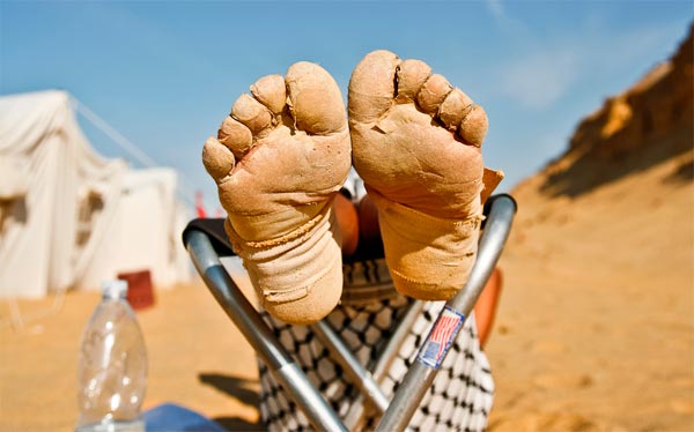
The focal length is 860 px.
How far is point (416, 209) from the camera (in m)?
0.791
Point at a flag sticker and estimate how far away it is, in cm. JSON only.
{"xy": [441, 337], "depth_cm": 83.8}
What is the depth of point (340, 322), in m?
0.981
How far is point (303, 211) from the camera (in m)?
0.771
